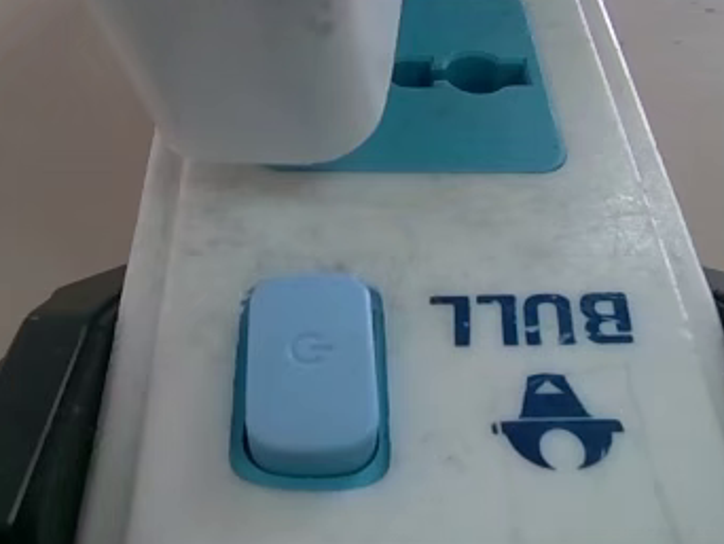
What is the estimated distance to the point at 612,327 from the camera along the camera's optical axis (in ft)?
0.254

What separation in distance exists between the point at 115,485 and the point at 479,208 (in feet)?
0.143

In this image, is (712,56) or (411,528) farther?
(712,56)

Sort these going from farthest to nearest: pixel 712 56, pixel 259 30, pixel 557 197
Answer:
pixel 712 56
pixel 557 197
pixel 259 30

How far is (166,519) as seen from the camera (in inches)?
2.55

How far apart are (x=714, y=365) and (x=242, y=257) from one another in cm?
4.4

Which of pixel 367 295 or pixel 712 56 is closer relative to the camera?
pixel 367 295

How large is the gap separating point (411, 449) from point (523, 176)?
0.033 meters

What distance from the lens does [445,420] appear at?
72mm

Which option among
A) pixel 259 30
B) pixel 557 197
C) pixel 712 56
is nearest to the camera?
pixel 259 30

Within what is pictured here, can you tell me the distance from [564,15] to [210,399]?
0.067 meters

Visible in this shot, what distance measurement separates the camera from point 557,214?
0.280ft

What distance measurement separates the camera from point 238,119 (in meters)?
0.072

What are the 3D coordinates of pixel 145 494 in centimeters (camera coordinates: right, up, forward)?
(-1.7, -1.8, 6.6)

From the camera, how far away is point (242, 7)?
0.199ft

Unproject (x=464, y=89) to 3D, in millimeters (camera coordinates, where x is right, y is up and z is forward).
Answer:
(12, 22, 100)

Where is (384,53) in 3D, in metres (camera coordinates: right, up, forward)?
(0.002, 0.021, 0.078)

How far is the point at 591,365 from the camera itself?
7.5cm

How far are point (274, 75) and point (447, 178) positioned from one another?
0.026 metres

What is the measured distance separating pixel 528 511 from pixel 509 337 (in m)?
0.016

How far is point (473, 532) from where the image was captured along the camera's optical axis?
0.066m

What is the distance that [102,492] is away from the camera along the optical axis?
0.219ft

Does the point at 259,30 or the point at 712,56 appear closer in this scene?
the point at 259,30
